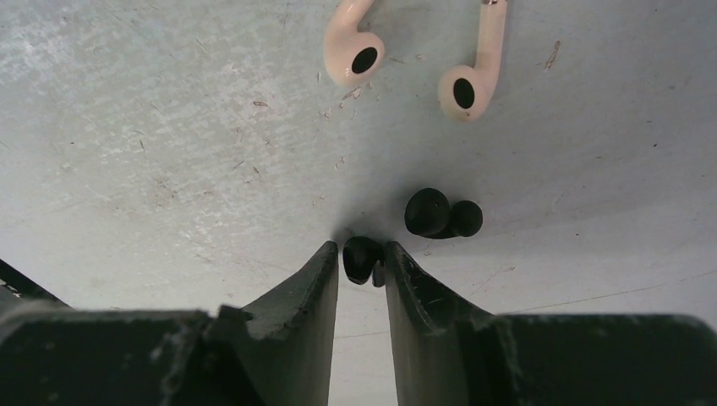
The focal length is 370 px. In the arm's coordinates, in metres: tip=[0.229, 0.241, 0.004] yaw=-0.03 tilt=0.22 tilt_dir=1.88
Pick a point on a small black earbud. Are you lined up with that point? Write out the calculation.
Small black earbud: at (364, 253)
Spot straight below the gripper: (359, 247)
Offset right in the picture ≈ 0.002 m
Offset up in the picture ≈ 0.003 m
Picture right, in the arm's axes = (cos(yaw), sin(yaw)) = (cos(-0.03), sin(-0.03)) = (1.000, -0.030)
Picture up, in the arm's axes = (-sin(yaw), cos(yaw)) = (0.030, 1.000)
Move = offset right · picture right + offset up · picture up = 0.002 · (1.000, -0.030) + 0.003 · (0.030, 1.000) = (0.002, 0.003) m
Goal = tip + move = (0.229, 0.241) + (0.002, 0.003) = (0.231, 0.244) m
Length of the move = √(0.002² + 0.003²) = 0.004 m
Lined up (within 0.02 m)? 0.004 < 0.02, so yes
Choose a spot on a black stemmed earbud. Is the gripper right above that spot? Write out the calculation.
Black stemmed earbud: at (436, 222)
Spot straight below the gripper: (359, 247)
Offset right in the picture ≈ 0.027 m
Offset up in the picture ≈ 0.025 m
Picture right, in the arm's axes = (cos(yaw), sin(yaw)) = (cos(-0.03), sin(-0.03)) = (1.000, -0.030)
Picture up, in the arm's axes = (-sin(yaw), cos(yaw)) = (0.030, 1.000)
Move = offset right · picture right + offset up · picture up = 0.027 · (1.000, -0.030) + 0.025 · (0.030, 1.000) = (0.028, 0.024) m
Goal = tip + move = (0.229, 0.241) + (0.028, 0.024) = (0.257, 0.265) m
Length of the move = √(0.028² + 0.024²) = 0.037 m
Lined up (within 0.02 m)? 0.037 ≥ 0.02, so no
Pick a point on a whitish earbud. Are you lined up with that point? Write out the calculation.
Whitish earbud: at (354, 50)
Spot straight below the gripper: (359, 247)
Offset right in the picture ≈ 0.002 m
Offset up in the picture ≈ 0.083 m
Picture right, in the arm's axes = (cos(yaw), sin(yaw)) = (cos(-0.03), sin(-0.03)) = (1.000, -0.030)
Picture up, in the arm's axes = (-sin(yaw), cos(yaw)) = (0.030, 1.000)
Move = offset right · picture right + offset up · picture up = 0.002 · (1.000, -0.030) + 0.083 · (0.030, 1.000) = (0.004, 0.083) m
Goal = tip + move = (0.229, 0.241) + (0.004, 0.083) = (0.233, 0.324) m
Length of the move = √(0.004² + 0.083²) = 0.083 m
Lined up (within 0.02 m)? 0.083 ≥ 0.02, so no
